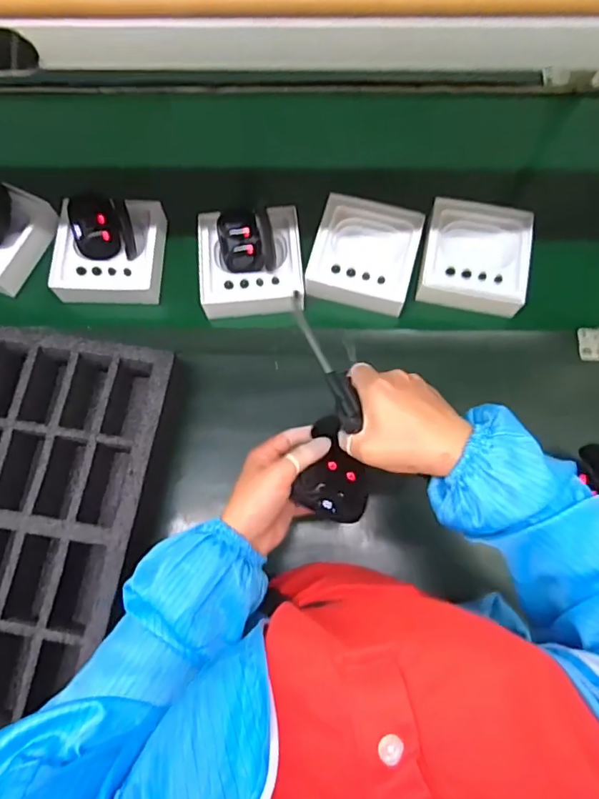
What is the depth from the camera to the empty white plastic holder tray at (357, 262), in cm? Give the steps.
Edge pixels: (376, 202), (350, 306)
Physical size across the line of sight ~ 14.7 cm
Size in the image = sqrt((376 - 350)**2 + (306 - 202)**2) = 107 px
Focal length ~ 520 px
Depth = focal length * physical size / size in the image = 520 * 14.7 / 107 = 71.4 cm
